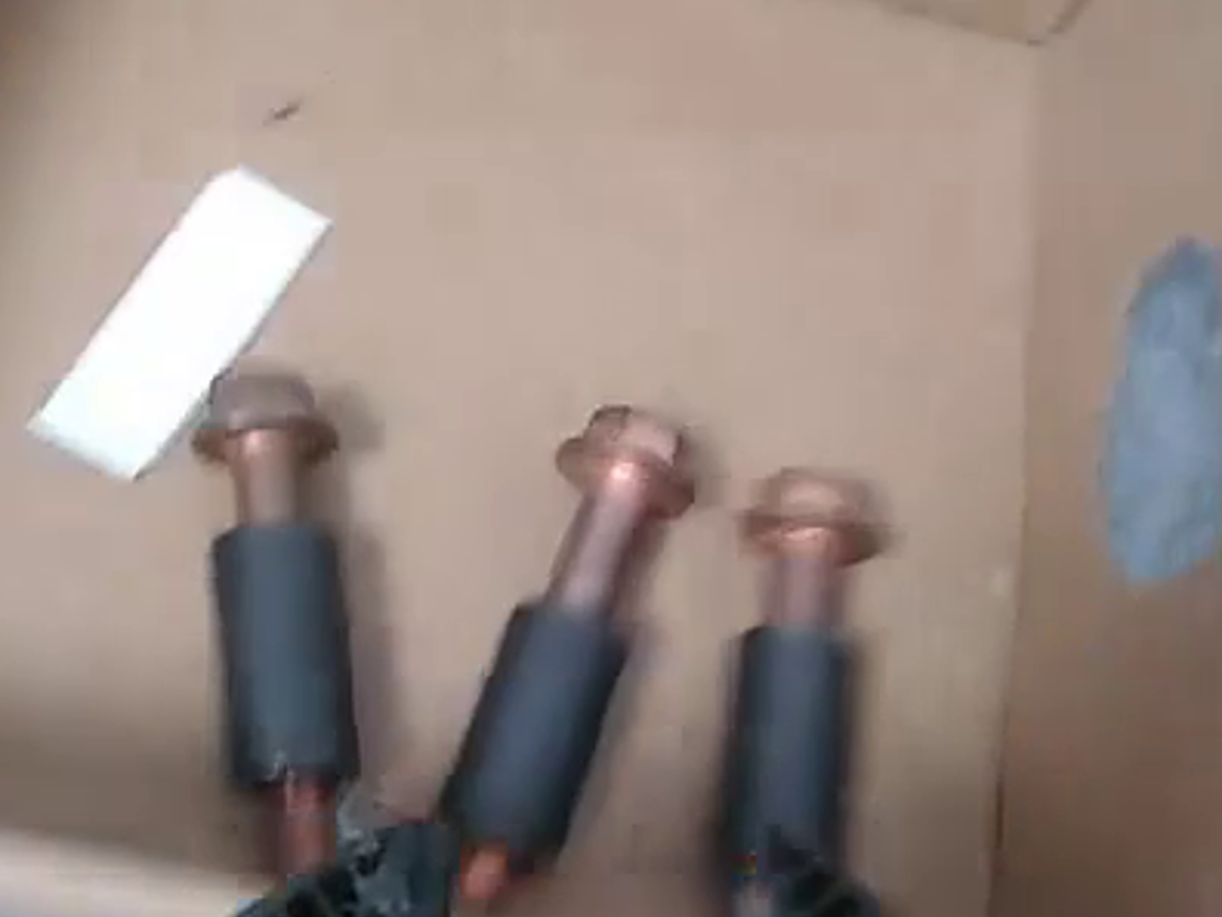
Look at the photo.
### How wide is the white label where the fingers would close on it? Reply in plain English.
The white label measures 0.8 in across.

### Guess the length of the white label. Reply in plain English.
Measured along its longest side, the white label is about 2.1 in.

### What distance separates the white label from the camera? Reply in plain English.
The white label has a depth from the camera of 8.4 in.

